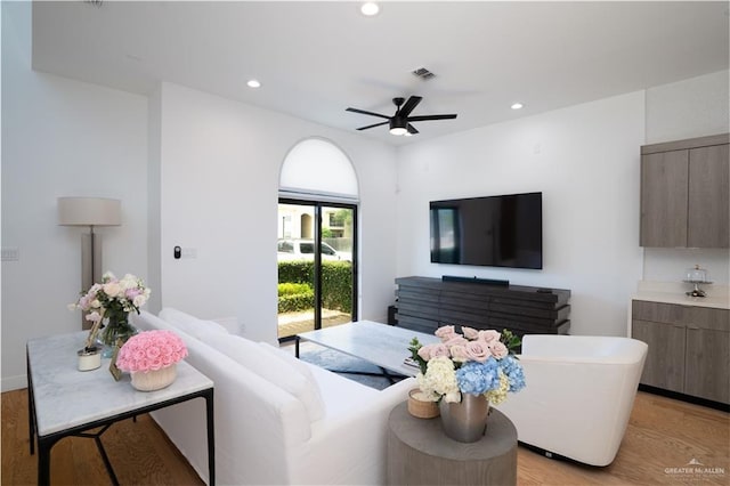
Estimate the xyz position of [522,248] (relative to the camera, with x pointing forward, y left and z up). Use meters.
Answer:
(4.44, -1.97, -0.06)

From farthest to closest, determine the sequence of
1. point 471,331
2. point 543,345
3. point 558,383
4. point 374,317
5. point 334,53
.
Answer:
point 374,317 > point 334,53 > point 543,345 > point 558,383 > point 471,331

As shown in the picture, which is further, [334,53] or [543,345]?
[334,53]

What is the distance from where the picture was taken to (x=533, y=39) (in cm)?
277

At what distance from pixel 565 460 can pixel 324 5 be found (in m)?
3.32

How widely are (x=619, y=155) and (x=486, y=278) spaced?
81.2 inches

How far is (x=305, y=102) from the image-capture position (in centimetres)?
414

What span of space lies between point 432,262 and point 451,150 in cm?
172

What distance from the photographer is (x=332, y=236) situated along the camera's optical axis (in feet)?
17.5

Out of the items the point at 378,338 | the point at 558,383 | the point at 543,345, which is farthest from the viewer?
the point at 378,338

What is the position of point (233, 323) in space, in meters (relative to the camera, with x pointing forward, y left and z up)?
(3.64, 1.35, -0.82)

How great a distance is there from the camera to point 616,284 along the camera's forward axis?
3891mm

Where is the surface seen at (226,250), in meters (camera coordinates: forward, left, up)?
(4.10, 1.59, -0.09)

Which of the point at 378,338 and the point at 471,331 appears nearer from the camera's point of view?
the point at 471,331

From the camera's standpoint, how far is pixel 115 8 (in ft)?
7.97

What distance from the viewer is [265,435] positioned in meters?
1.46

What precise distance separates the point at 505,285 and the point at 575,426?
2480mm

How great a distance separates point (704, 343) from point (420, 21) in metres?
3.46

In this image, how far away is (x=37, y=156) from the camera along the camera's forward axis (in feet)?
11.0

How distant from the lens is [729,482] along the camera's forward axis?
209 centimetres

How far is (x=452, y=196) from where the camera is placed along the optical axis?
5297 mm

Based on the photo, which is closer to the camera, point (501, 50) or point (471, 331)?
point (471, 331)

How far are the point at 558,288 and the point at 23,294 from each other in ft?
18.3
